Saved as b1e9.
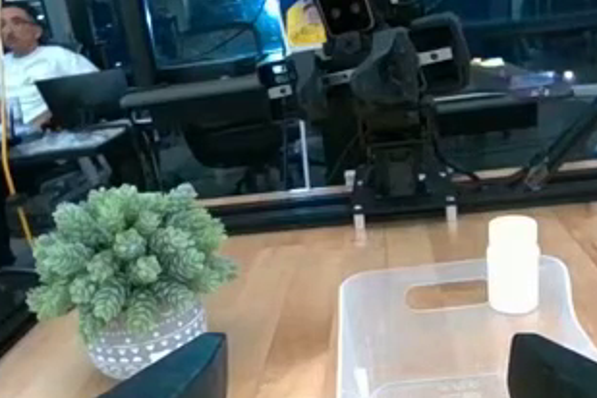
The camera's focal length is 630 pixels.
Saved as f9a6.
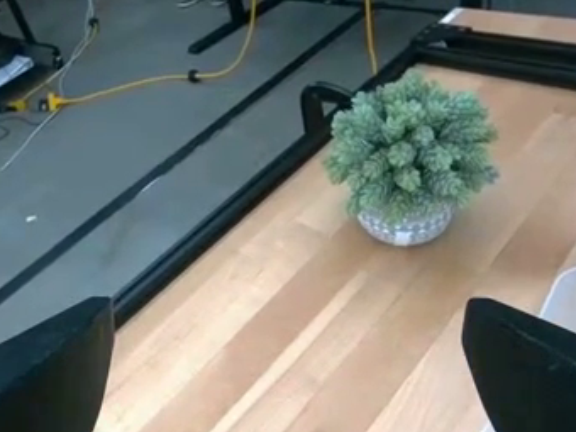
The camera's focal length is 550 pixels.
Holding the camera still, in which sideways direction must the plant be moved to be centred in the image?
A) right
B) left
B
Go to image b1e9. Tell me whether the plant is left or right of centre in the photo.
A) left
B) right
A
